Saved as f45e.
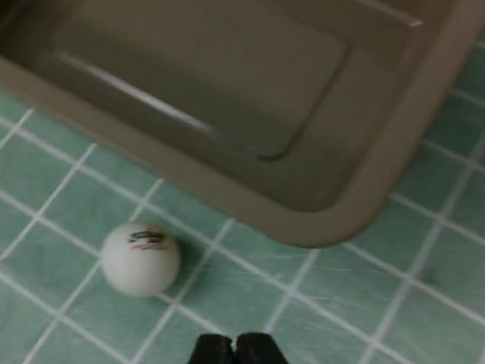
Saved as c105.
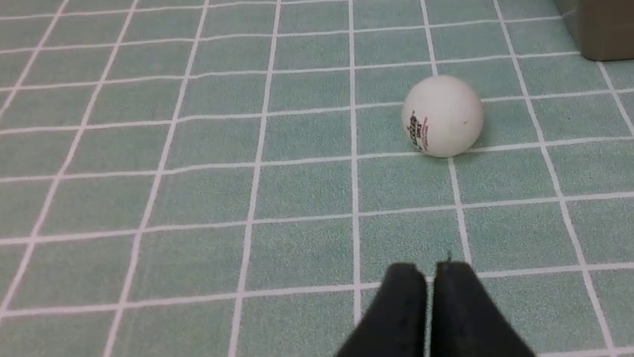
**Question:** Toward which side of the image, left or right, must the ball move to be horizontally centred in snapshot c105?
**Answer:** left

